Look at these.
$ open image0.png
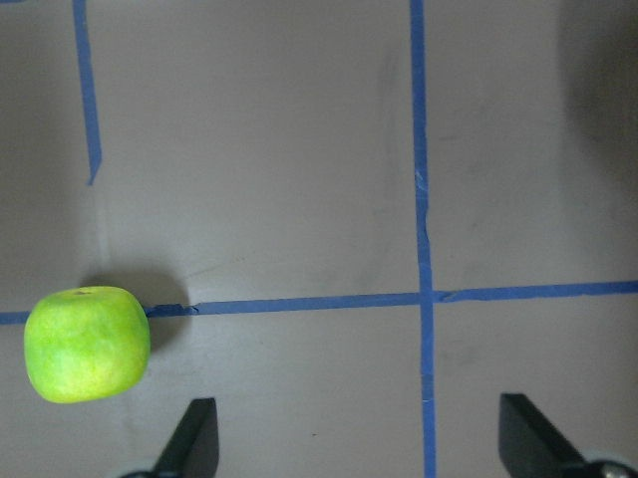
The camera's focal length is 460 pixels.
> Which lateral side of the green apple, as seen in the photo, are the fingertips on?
right
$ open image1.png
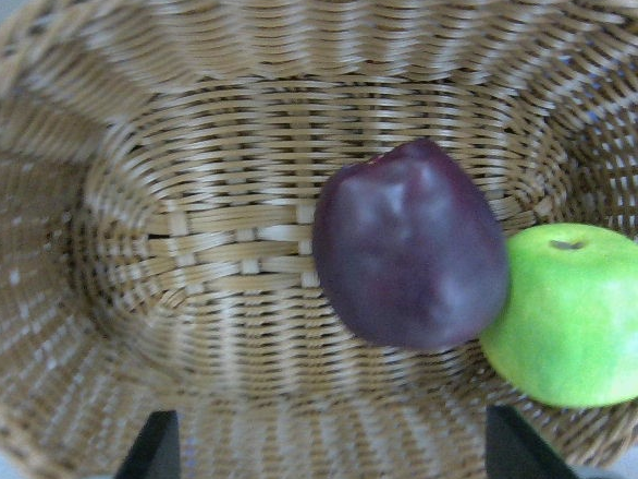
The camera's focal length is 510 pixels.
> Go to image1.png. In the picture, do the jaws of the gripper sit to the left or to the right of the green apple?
left
